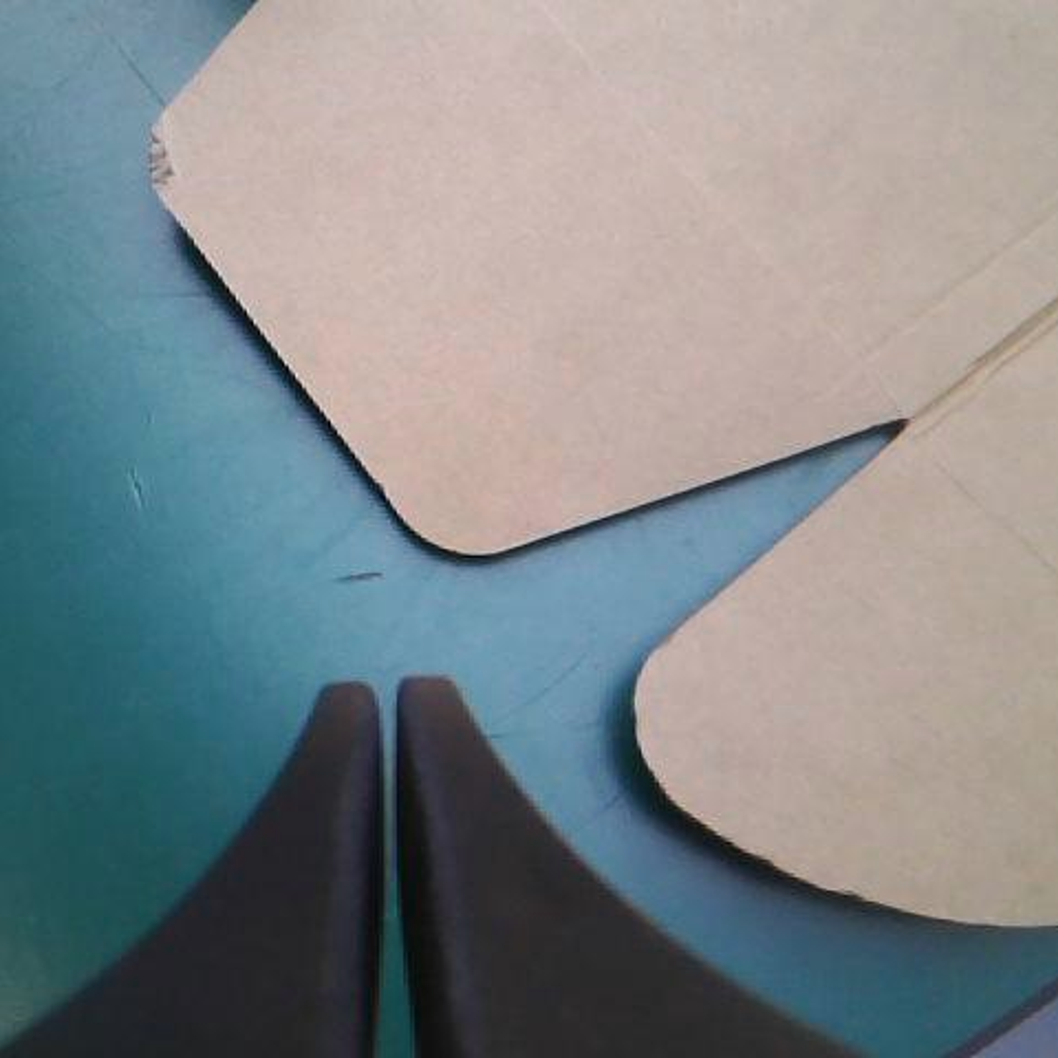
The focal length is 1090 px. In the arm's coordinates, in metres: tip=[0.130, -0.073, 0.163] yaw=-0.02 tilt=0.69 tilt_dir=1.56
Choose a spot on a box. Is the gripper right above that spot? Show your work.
Box: pixel (563, 265)
Spot straight below the gripper: (390, 797)
Offset right in the image ≈ 0.042 m
Offset up in the image ≈ 0.114 m
Image right, in the arm's axes = (cos(yaw), sin(yaw)) = (cos(-0.02), sin(-0.02)) = (1.000, -0.020)
Image up, in the arm's axes = (-sin(yaw), cos(yaw)) = (0.020, 1.000)
Move = offset right × image right + offset up × image up = 0.042 × (1.000, -0.020) + 0.114 × (0.020, 1.000) = (0.044, 0.113) m
Target = tip + move = (0.130, -0.073) + (0.044, 0.113) = (0.174, 0.040) m
Length of the move = √(0.044² + 0.113²) = 0.121 m
Lined up (within 0.02 m)? 0.121 ≥ 0.02, so no
